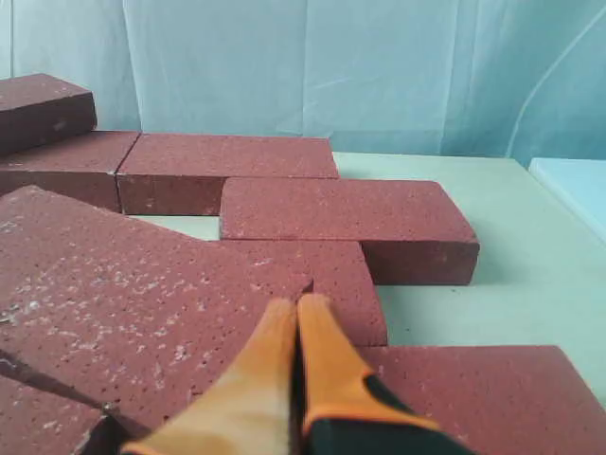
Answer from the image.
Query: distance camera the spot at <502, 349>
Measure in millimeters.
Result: 312 mm
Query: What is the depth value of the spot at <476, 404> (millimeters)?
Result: 274 mm
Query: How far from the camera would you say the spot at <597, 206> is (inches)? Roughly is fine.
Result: 22 in
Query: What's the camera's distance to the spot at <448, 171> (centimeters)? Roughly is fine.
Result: 66 cm
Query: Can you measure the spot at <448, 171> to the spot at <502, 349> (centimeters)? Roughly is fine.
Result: 39 cm
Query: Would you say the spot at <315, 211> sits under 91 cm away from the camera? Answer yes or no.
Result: yes
